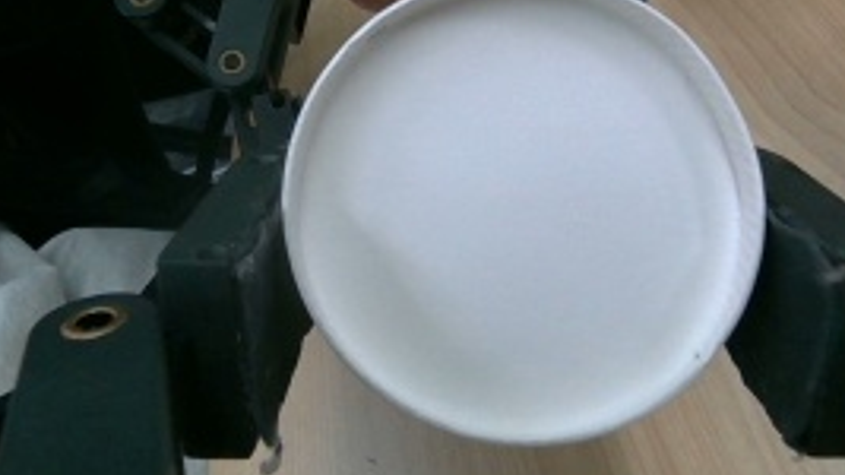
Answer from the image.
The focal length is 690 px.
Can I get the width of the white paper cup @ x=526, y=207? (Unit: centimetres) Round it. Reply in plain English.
Probably around 5 cm.
